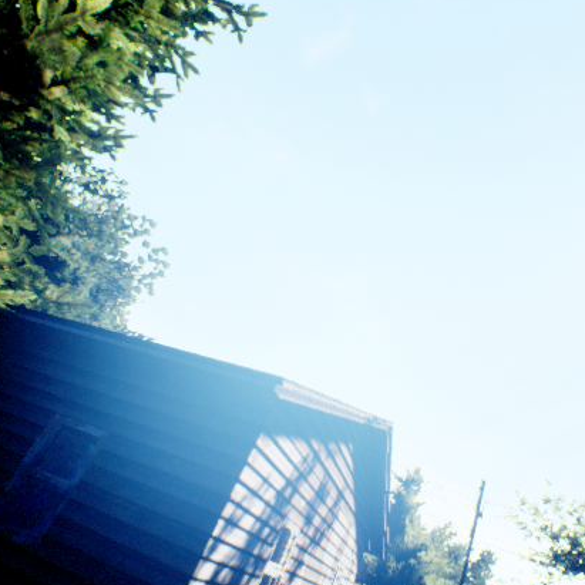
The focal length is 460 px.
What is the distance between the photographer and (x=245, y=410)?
6.11m

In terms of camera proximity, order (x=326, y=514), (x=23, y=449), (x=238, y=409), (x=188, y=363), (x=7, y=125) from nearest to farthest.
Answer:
(x=188, y=363) < (x=238, y=409) < (x=23, y=449) < (x=7, y=125) < (x=326, y=514)

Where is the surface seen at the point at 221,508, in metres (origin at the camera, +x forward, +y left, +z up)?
(5.34, 0.84, -2.63)

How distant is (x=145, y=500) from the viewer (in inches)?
223

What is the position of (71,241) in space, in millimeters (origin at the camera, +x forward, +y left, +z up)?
(33759, 14788, 3130)

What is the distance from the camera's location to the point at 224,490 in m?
5.48

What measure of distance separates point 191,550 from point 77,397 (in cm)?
306

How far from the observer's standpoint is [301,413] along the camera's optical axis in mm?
6916

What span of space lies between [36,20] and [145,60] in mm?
3309

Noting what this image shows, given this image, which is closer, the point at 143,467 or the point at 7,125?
the point at 143,467

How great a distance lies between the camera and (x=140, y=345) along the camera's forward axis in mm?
5638

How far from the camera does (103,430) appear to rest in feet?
21.3

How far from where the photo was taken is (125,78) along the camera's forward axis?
11.3 m

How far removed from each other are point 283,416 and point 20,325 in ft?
13.8

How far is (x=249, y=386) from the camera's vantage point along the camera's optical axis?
5031 millimetres

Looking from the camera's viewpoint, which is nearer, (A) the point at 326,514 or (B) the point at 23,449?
(B) the point at 23,449

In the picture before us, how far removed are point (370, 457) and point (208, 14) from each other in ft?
41.6

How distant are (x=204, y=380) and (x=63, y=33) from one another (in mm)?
5403

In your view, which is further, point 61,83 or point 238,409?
point 61,83

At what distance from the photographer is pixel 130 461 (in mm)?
6081

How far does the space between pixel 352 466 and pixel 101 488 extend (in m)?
6.00

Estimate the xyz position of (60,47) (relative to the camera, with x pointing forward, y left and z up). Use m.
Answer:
(7.51, 3.28, 3.45)

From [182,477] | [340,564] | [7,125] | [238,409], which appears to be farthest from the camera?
[340,564]
